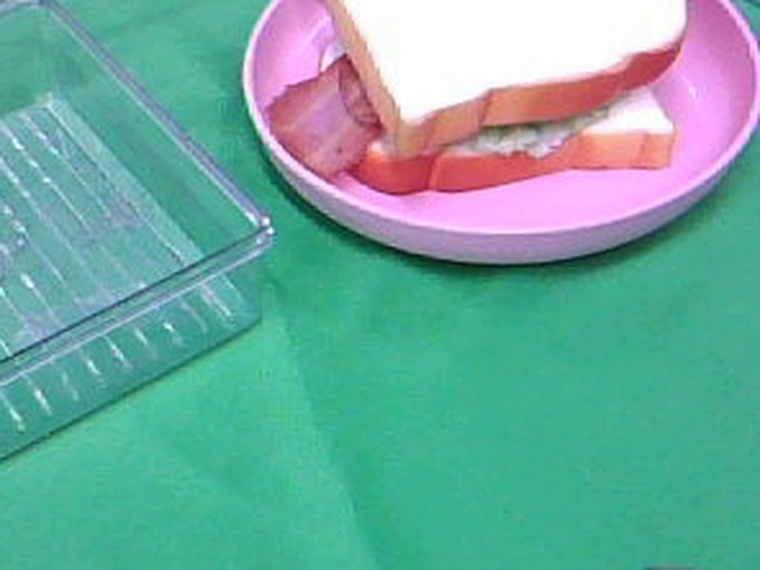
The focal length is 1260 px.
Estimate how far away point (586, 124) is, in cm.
50.3
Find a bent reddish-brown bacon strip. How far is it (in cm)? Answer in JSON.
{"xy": [324, 121], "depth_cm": 50.8}
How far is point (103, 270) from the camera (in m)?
0.499
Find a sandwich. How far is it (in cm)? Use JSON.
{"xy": [501, 50], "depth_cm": 49.4}
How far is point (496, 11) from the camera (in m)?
0.510
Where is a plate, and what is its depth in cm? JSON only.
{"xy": [576, 211], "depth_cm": 50.0}
